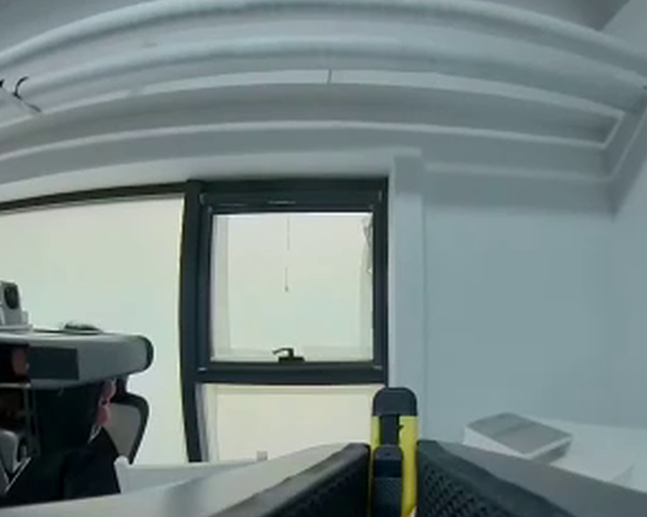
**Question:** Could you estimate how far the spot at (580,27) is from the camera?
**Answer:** 2.4 ft.

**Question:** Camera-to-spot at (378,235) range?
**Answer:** 5.0 ft.

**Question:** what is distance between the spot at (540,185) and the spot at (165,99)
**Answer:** 5.4 ft.

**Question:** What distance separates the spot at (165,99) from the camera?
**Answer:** 4.3 ft.

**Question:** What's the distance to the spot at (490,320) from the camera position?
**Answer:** 3.8 ft.

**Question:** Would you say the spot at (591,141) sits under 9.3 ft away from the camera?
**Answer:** Yes.

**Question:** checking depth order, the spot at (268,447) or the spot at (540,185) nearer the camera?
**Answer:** The spot at (540,185).

